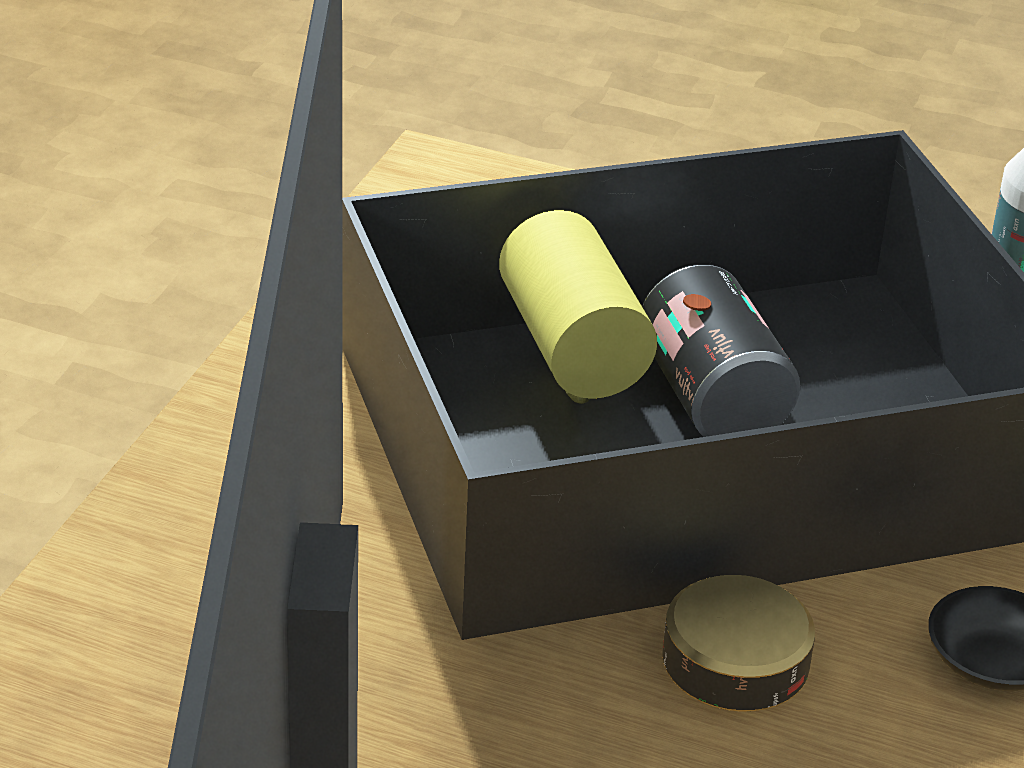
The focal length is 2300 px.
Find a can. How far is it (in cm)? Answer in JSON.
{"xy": [738, 643], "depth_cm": 129.1}
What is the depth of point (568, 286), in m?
1.446
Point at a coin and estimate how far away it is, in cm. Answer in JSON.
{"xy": [697, 302], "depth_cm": 148.5}
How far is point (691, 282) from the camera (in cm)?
151.0
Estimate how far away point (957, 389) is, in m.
1.551
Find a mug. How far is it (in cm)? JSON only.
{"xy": [577, 305], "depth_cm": 143.0}
